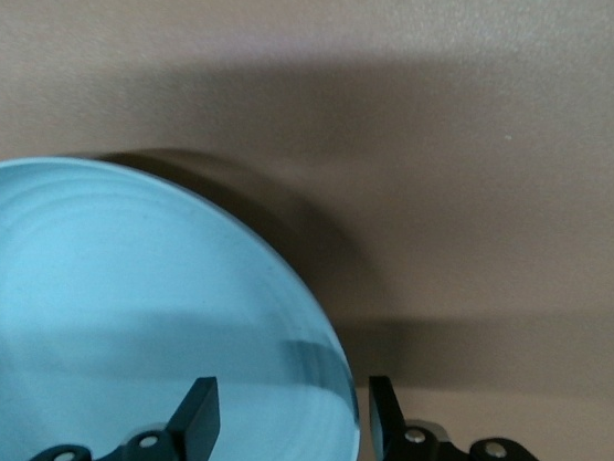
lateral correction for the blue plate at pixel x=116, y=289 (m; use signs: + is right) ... -0.08
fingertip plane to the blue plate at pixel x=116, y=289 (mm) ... 23
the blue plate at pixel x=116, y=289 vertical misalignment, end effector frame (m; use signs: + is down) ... -0.04
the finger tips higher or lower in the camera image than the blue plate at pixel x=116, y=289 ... lower
